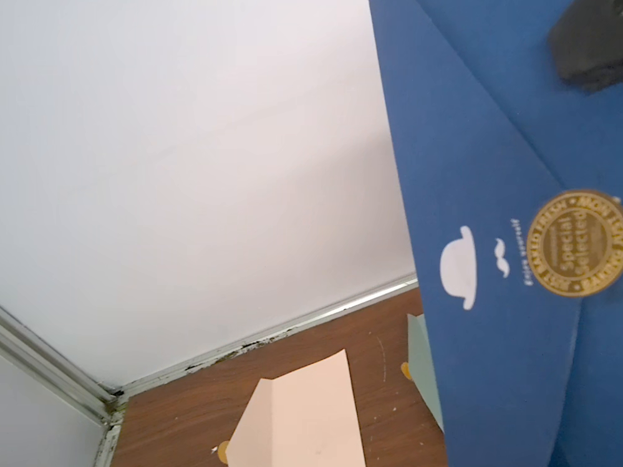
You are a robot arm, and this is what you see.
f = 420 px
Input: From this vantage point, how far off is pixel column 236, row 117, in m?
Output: Maybe 0.48 m.
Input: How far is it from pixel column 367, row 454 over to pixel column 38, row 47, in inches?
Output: Estimated: 19 in.
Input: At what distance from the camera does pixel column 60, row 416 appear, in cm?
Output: Pixel column 60, row 416 sits about 65 cm away.
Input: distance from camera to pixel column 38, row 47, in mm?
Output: It's roughly 441 mm from the lens.
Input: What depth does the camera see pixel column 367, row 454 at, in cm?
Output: It's roughly 45 cm from the lens.
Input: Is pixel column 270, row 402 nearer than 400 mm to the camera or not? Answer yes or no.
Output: No
